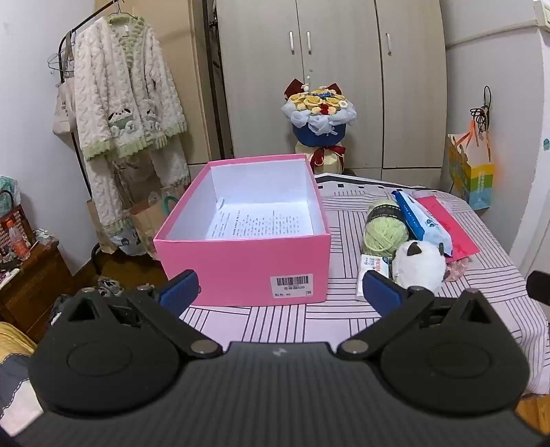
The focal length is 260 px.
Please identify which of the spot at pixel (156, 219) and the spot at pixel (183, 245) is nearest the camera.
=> The spot at pixel (183, 245).
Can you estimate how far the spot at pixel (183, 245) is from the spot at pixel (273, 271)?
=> About 4 inches.
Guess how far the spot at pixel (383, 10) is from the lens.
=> About 31 inches.
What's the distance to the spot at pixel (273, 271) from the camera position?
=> About 11 inches.
